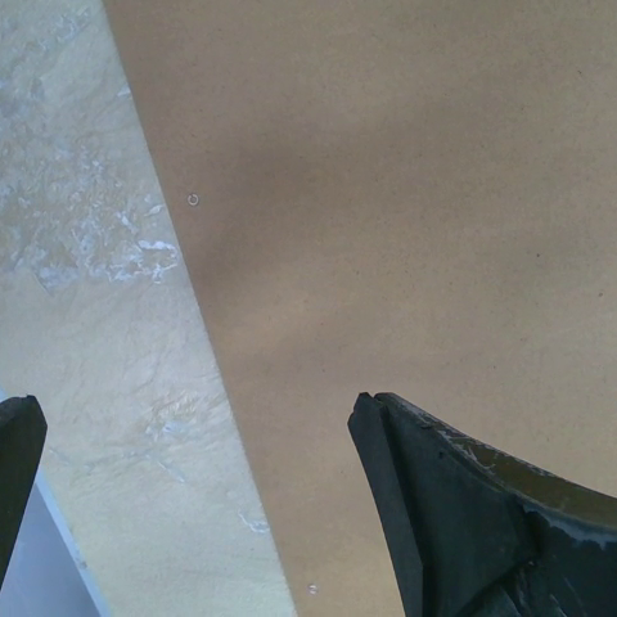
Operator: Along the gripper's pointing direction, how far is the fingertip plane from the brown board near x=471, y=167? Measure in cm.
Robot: Roughly 10.2 cm ahead of the tips.
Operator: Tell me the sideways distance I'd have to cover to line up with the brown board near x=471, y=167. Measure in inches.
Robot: Looks like 3.9 in right.
